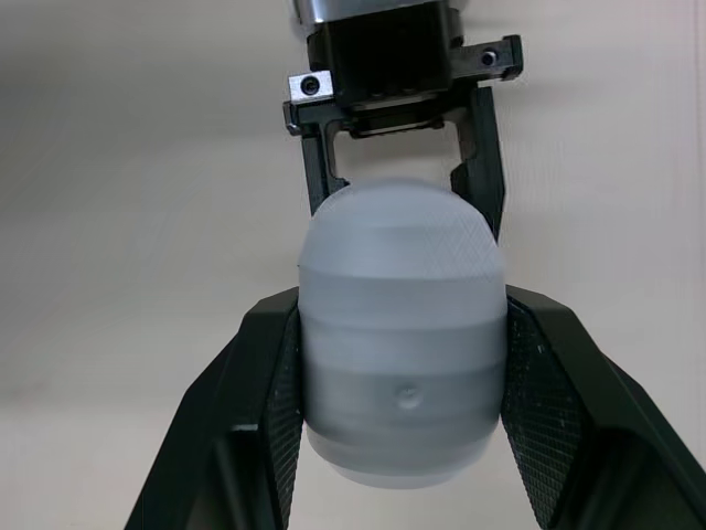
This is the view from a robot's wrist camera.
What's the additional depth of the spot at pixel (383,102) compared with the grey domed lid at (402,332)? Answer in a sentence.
Seen from the camera, the spot at pixel (383,102) lies further off than the grey domed lid at (402,332) by about 69mm.
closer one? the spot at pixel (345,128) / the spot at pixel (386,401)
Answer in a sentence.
In the comparison between the spot at pixel (345,128) and the spot at pixel (386,401), the closer to the camera is the spot at pixel (386,401).
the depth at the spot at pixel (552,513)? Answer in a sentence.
The z-distance from the camera to the spot at pixel (552,513) is 67mm.
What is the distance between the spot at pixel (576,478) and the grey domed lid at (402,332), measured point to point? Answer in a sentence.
Measured in 3D, the distance from the spot at pixel (576,478) to the grey domed lid at (402,332) is 33mm.
